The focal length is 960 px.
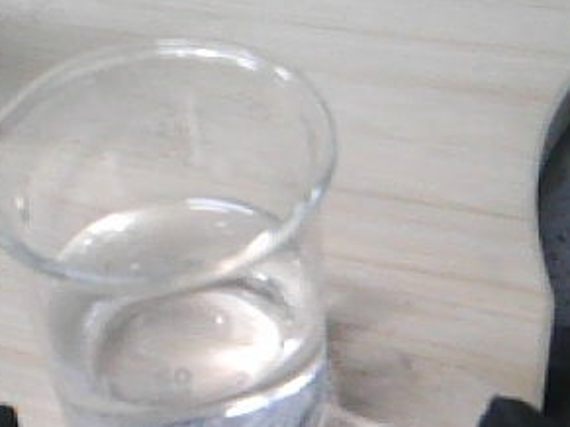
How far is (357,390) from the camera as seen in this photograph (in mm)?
172

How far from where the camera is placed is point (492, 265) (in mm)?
193

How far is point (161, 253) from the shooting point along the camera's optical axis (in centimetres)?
14.6

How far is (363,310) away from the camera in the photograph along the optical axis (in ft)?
0.61

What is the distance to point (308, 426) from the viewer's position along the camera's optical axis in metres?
0.16

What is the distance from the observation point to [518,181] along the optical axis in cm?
21.0

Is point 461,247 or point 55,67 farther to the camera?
point 55,67

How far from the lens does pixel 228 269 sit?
0.377 ft

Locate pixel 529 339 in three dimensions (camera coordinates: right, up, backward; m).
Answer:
(0.045, -0.023, -0.179)

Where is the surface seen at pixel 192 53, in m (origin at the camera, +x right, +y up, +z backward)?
(-0.014, 0.024, -0.146)

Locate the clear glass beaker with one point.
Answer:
(165, 290)

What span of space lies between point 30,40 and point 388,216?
4.58 inches

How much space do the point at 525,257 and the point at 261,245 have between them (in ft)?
0.31

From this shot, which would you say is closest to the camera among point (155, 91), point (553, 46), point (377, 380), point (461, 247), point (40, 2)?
point (155, 91)

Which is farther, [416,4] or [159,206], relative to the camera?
[416,4]

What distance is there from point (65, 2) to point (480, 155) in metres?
0.13

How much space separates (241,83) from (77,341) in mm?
46

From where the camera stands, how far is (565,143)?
9.70 inches
